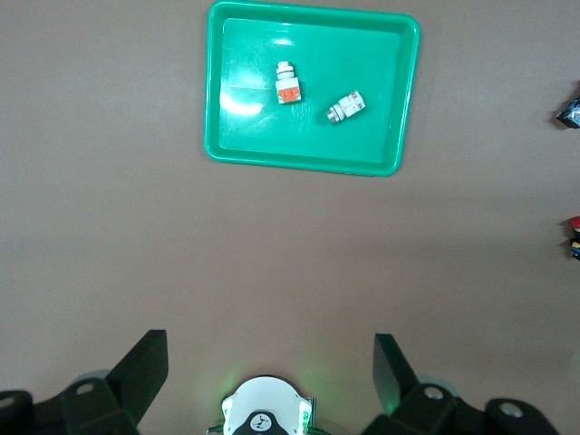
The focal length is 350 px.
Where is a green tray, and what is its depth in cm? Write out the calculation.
Location: (308, 165)
Opposite edges: (204, 79), (410, 97)
Apparent size = √((410 − 204)² + (97 − 79)²) = 207 px
True size ≈ 33.8 cm
Distance from the camera = focal length × true size / apparent size = 350 × 33.8 / 207 = 57.1 cm
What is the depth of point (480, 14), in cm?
55.9
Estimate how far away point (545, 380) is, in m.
0.72
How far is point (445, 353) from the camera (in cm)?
70.9
